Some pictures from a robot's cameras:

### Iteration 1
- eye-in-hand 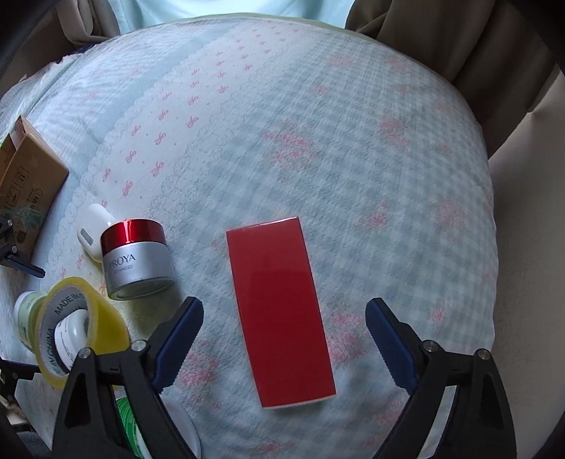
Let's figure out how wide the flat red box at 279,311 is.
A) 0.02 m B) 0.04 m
B

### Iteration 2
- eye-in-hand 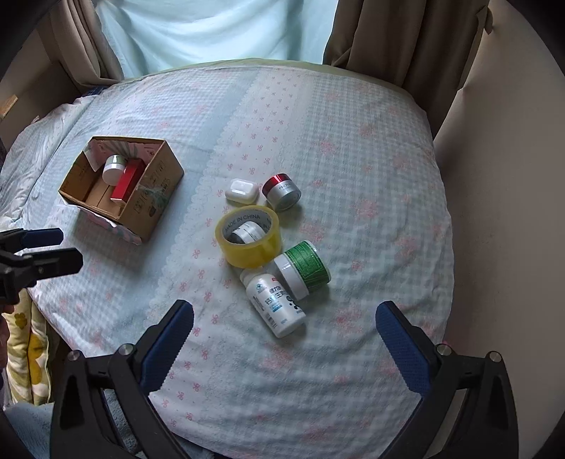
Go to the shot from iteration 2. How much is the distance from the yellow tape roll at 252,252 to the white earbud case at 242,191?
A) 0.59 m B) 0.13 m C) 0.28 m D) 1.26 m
B
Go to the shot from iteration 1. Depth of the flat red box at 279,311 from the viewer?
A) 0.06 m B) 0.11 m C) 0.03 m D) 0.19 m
B
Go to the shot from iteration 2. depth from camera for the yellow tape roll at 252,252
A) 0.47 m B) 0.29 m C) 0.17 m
B
